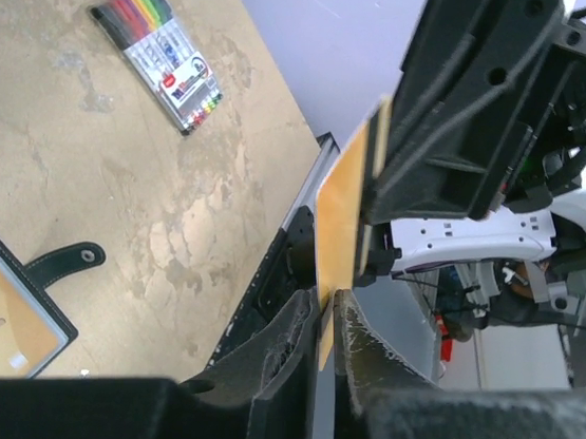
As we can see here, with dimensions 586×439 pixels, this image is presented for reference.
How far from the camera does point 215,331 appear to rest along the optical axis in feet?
1.57

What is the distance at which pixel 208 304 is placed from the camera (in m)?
0.48

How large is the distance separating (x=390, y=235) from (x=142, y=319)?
277 mm

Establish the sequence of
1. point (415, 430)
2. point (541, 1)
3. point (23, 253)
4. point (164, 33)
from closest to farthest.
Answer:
point (415, 430) → point (541, 1) → point (23, 253) → point (164, 33)

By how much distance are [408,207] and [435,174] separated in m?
0.03

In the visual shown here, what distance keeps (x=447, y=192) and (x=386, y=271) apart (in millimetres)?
331

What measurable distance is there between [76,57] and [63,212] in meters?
0.14

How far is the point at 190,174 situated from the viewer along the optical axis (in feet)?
1.66

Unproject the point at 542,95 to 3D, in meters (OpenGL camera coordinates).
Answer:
(0.115, 0.057, -0.197)

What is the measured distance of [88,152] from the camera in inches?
15.93

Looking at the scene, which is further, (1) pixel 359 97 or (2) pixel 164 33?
(1) pixel 359 97

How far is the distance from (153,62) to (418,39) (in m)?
0.36

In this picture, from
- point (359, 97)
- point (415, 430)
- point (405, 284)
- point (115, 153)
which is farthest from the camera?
point (405, 284)

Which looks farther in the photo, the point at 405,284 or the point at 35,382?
the point at 405,284

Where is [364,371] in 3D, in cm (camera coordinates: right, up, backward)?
(1.3, -2.7, -7.9)

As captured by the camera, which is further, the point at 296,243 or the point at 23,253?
the point at 296,243

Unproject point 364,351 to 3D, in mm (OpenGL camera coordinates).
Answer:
(15, -27, -90)

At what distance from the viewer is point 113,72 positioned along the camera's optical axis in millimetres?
449

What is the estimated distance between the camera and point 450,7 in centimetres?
18.5

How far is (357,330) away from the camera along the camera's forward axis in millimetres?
103

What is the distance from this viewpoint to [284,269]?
597mm

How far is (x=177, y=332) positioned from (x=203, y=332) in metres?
0.03

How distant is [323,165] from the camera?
768 mm
